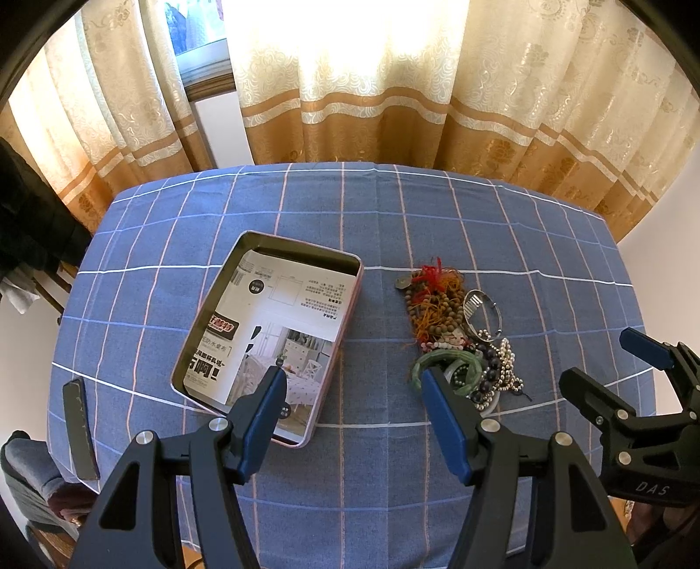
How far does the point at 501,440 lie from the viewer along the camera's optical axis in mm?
66

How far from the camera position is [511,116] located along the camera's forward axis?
52.1cm

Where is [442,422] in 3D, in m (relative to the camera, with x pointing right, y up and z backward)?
(0.032, -0.043, -0.086)

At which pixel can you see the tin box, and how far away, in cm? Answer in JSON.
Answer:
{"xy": [271, 333], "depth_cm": 28.9}

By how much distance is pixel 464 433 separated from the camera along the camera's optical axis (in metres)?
0.07

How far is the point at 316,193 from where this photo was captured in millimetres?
375

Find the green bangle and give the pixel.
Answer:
(446,366)

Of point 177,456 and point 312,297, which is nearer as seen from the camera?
point 177,456

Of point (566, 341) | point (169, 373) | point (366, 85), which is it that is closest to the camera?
point (169, 373)

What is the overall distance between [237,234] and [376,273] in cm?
19.9

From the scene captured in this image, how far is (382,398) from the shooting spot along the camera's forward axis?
0.26 meters

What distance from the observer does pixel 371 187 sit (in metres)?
0.38

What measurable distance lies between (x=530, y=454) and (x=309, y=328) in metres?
0.25

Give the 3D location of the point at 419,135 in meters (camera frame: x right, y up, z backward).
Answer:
(0.192, 0.477, -0.655)

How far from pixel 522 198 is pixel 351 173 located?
12.49 inches

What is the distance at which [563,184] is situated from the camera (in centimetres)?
75.0

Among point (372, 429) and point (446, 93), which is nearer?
point (372, 429)

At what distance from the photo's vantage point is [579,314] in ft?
1.01

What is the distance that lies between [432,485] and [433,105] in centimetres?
77.3
